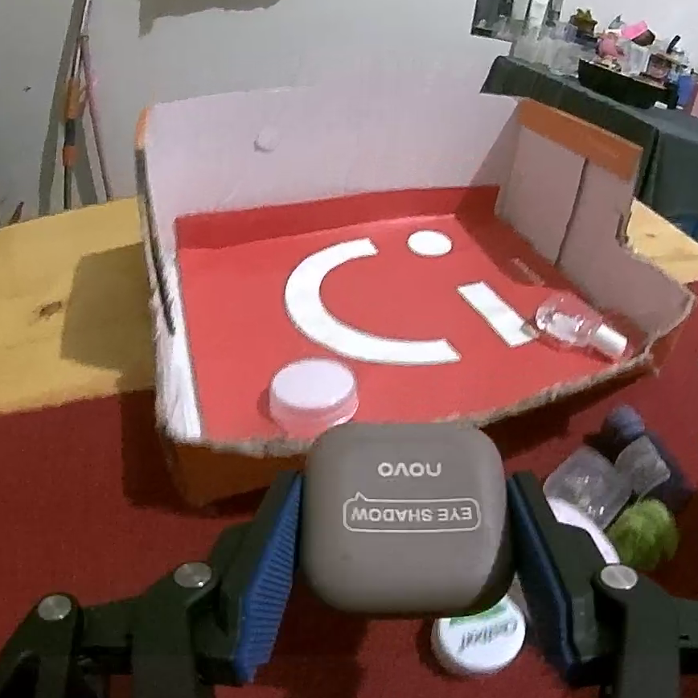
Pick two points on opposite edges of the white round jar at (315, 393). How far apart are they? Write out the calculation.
Physical size ≈ 4.1 cm
Edge pixels: (272, 419), (352, 373)
Size in pixels = √((352 − 272)² + (419 − 373)²) = 92 px
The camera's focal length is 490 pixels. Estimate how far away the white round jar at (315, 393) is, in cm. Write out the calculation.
Depth = focal length × physical size ÷ size in pixels = 490 × 4.1 ÷ 92 = 21.8 cm
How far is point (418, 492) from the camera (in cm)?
10.8
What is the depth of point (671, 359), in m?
0.296
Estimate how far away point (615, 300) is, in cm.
30.9
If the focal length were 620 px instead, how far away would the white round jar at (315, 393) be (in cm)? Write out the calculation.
Depth = focal length × physical size ÷ size in pixels = 620 × 4.1 ÷ 92 = 27.6 cm
